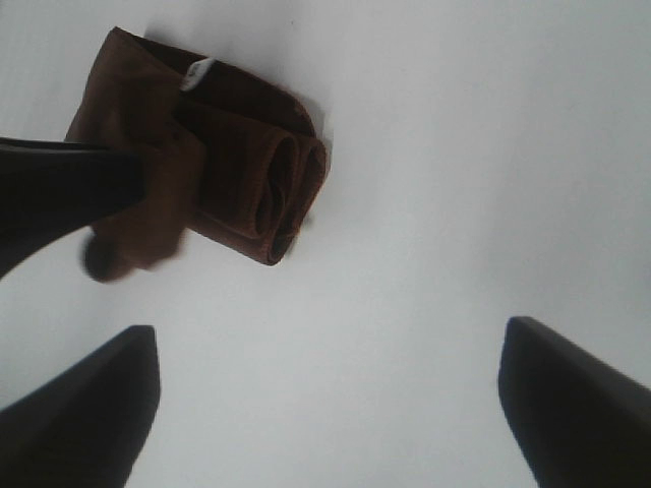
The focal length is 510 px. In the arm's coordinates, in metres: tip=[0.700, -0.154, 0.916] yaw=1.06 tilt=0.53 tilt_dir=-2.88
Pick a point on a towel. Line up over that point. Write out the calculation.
Towel: at (249, 164)
Where the gripper would land: (434, 285)
Offset right in the picture ~ -0.091 m
Offset up in the picture ~ 0.065 m
Picture right, in the arm's axes = (cos(yaw), sin(yaw)) = (cos(1.06), sin(1.06)) = (0.489, 0.872)
Picture up, in the arm's axes = (-sin(yaw), cos(yaw)) = (-0.872, 0.489)
Move = offset right * picture right + offset up * picture up = -0.091 * (0.489, 0.872) + 0.065 * (-0.872, 0.489) = (-0.101, -0.048) m
Goal = tip + move = (0.700, -0.154) + (-0.101, -0.048) = (0.599, -0.202) m
Length of the move = sqrt((-0.101)**2 + (-0.048)**2) = 0.112 m
Already lined up (within 0.02 m)? 0.112 >= 0.02, so no
